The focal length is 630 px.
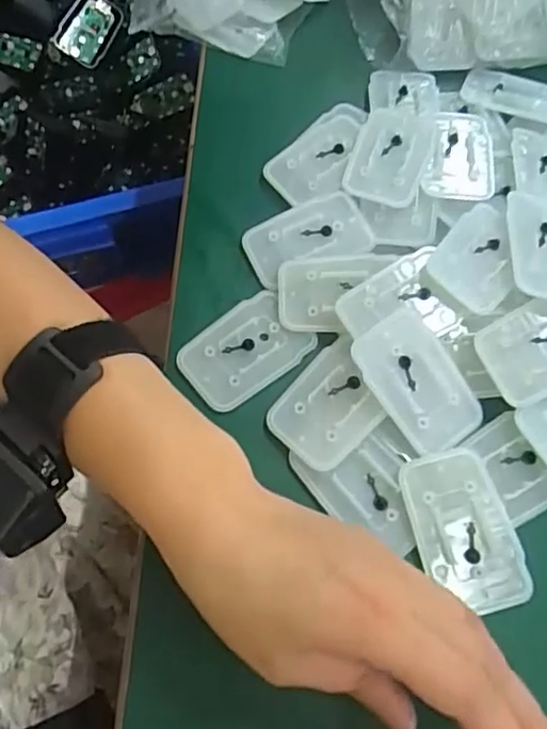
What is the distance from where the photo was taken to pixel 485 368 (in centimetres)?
32.5

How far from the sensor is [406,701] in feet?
0.824

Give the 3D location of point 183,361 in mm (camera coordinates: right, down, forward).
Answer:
(-47, -2, 328)

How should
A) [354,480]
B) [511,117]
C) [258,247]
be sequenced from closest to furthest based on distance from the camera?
[354,480], [258,247], [511,117]

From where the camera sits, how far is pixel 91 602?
40.4cm

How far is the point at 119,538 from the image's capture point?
0.418 meters

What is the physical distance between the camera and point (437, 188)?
14.15 inches

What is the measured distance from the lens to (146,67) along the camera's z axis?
1.805ft

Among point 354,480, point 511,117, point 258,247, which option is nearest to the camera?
point 354,480

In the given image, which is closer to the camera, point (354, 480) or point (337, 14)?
point (354, 480)

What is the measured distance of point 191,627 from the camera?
29.2cm

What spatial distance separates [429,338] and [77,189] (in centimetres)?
38.4

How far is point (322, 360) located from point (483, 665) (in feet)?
0.490

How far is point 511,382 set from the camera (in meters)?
0.321

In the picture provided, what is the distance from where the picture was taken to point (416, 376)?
31.7 cm

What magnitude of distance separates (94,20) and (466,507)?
51.2cm

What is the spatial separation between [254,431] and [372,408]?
0.059 metres

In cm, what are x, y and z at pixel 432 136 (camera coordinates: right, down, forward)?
(9.4, -13.6, 36.8)

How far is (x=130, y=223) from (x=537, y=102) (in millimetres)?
316

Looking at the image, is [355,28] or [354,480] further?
[355,28]

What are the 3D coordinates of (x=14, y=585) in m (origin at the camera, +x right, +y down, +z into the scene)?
(-0.134, 0.114, 0.331)

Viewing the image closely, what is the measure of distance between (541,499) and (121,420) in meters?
0.200

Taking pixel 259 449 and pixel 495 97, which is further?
pixel 495 97
